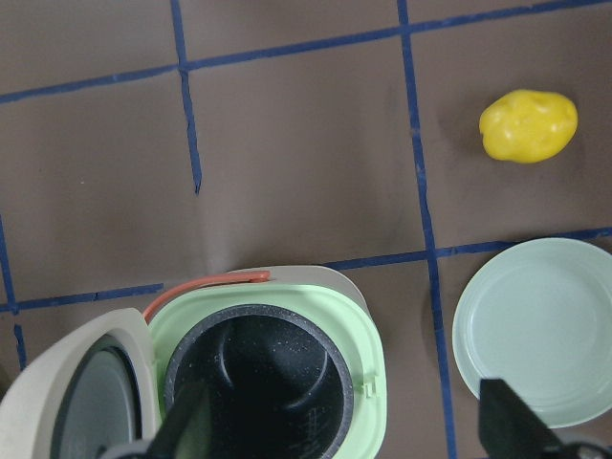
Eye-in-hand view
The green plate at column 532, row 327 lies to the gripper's right.
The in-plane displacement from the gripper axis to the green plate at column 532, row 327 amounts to 23 cm right and 8 cm down.
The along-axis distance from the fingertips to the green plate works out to 31 cm.
